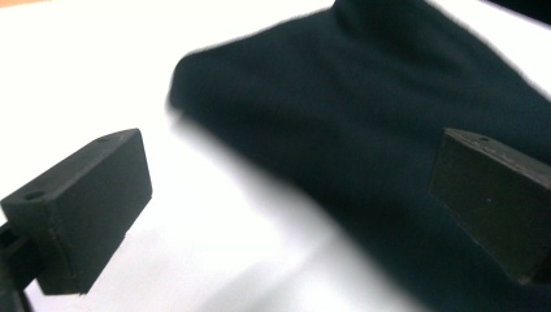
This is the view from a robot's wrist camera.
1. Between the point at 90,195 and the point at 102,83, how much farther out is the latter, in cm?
Just about 13.7 cm.
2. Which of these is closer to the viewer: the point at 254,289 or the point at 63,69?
The point at 254,289, it seems.
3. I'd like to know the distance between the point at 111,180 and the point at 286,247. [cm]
I get 9.3 cm.
